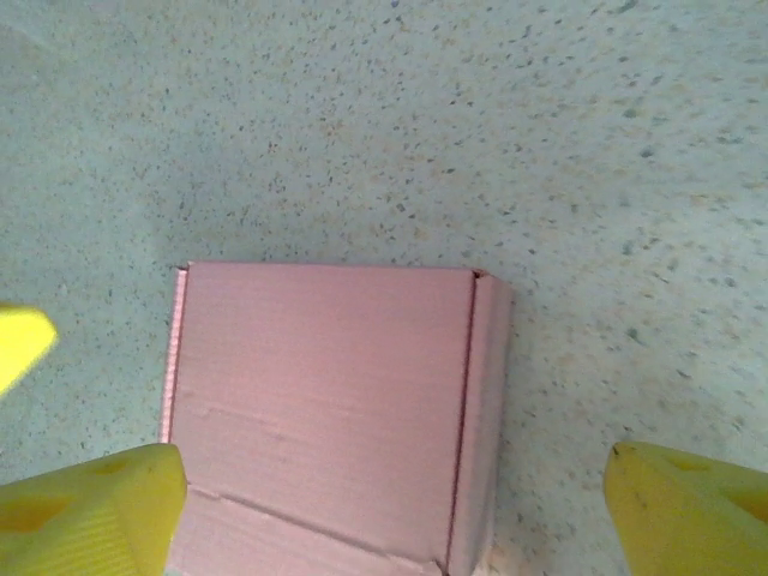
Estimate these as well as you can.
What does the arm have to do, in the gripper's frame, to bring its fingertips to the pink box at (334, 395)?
2.1 cm to the left / 4.1 cm down / 7.4 cm forward
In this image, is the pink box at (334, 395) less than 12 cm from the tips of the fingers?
yes
